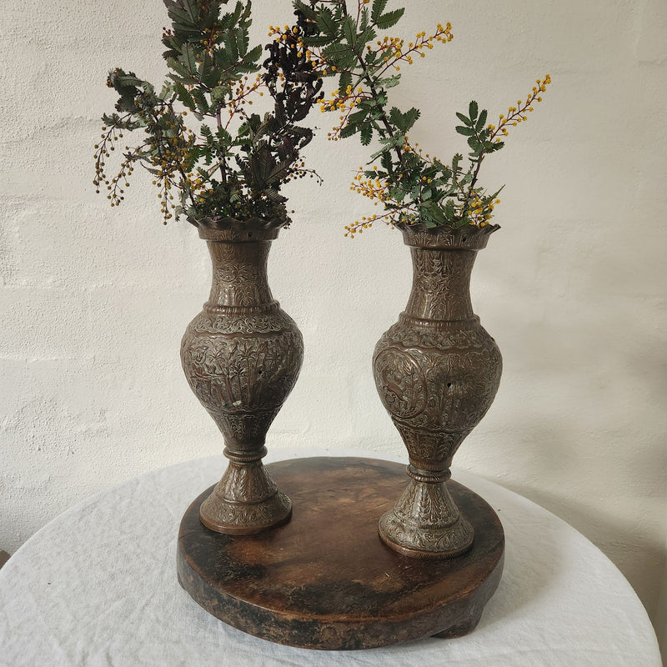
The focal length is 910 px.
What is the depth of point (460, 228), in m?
0.71
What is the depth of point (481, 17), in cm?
92.5
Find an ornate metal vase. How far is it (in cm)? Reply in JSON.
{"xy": [435, 388], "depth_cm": 72.6}
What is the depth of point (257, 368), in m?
0.76
